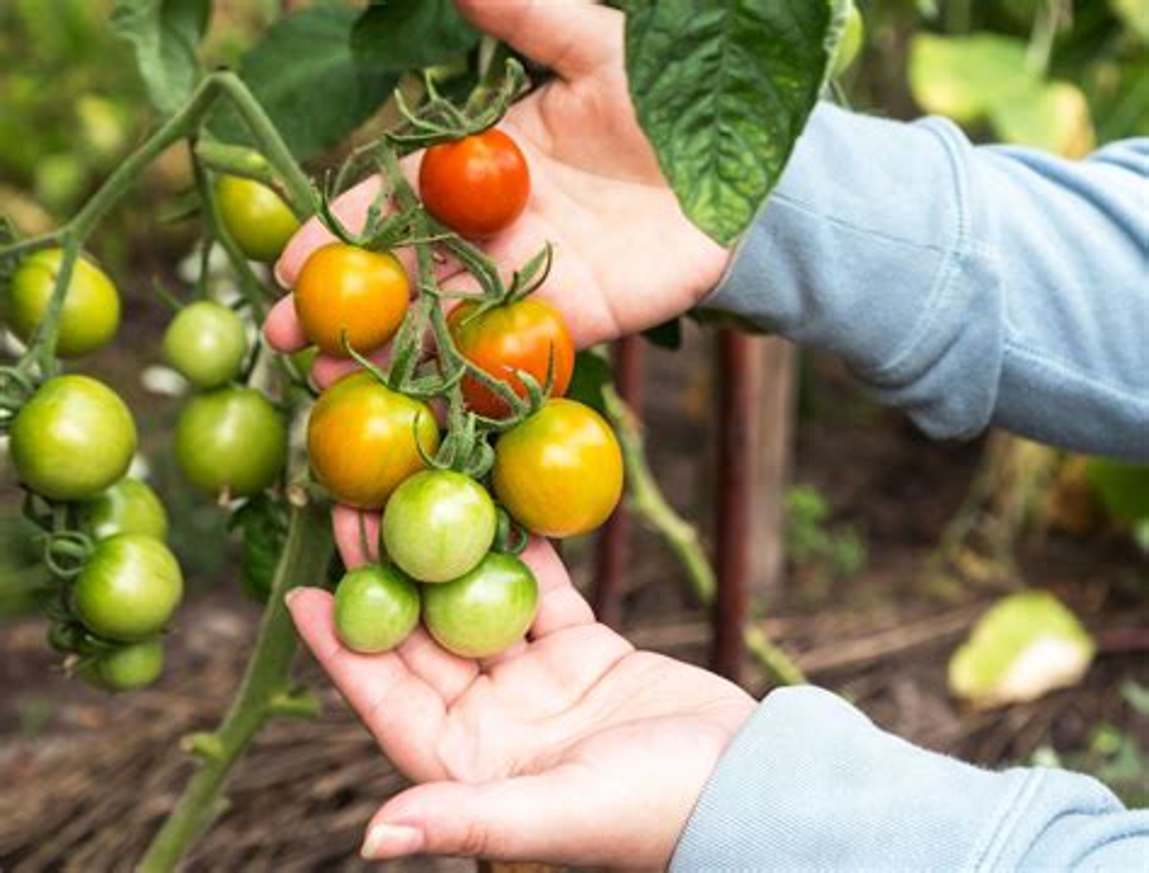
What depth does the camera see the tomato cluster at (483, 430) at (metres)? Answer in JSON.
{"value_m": 0.694}
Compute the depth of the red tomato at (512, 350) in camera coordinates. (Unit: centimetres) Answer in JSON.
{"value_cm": 69.2}
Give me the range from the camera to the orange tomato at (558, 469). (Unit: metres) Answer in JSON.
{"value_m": 0.682}
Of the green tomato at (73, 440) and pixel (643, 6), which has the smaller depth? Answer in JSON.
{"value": "pixel (643, 6)"}
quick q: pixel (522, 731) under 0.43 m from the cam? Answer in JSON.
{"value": false}
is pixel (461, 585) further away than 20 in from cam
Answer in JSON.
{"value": true}
